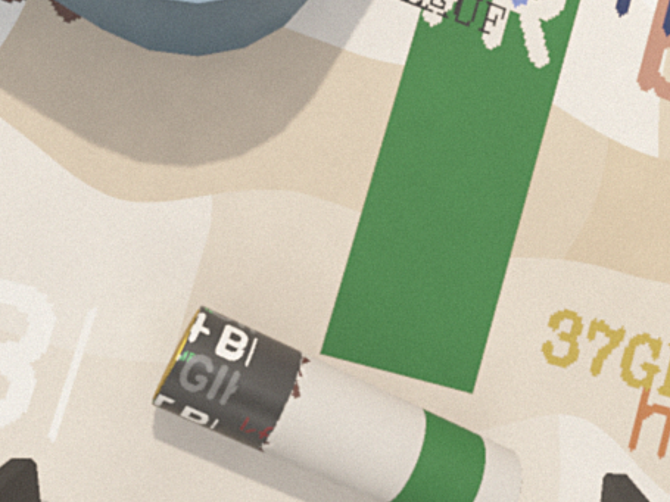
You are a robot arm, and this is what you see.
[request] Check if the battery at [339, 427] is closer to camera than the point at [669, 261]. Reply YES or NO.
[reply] YES
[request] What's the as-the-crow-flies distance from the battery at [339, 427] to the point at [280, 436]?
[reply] 0.010 m or so.
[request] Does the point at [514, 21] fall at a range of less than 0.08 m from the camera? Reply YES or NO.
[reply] NO
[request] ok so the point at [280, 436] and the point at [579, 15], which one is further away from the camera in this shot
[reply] The point at [579, 15] is further away.
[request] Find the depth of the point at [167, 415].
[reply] Roughly 0.140 m.
